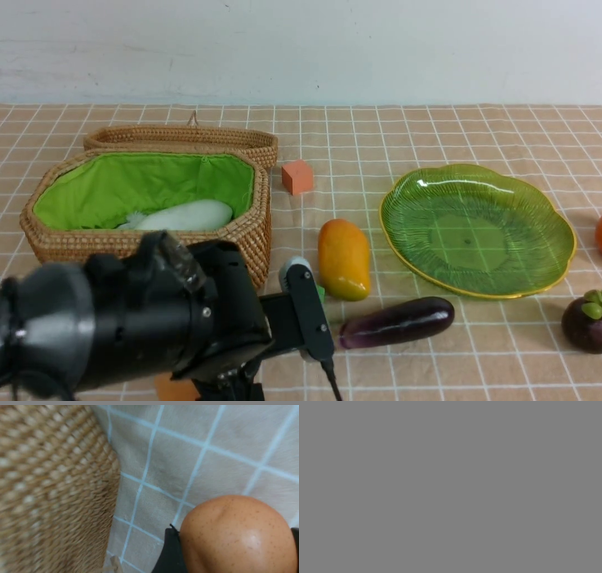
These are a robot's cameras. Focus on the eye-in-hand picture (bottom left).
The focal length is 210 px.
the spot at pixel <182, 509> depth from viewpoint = 0.167 metres
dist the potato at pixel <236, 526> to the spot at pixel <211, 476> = 0.060 metres
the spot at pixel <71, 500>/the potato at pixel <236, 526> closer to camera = the potato at pixel <236, 526>
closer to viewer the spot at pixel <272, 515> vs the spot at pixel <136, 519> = the spot at pixel <272, 515>
